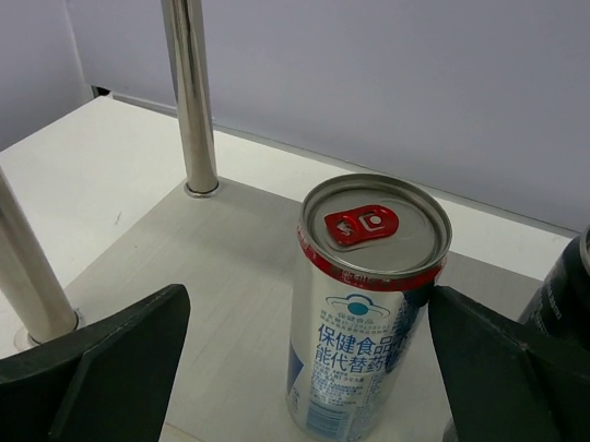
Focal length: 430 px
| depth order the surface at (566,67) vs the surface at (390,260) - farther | surface at (566,67) |
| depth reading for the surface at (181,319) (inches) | 5.7 |
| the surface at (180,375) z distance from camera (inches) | 9.3 |
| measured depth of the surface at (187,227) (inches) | 12.8 |
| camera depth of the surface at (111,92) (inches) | 25.4 |
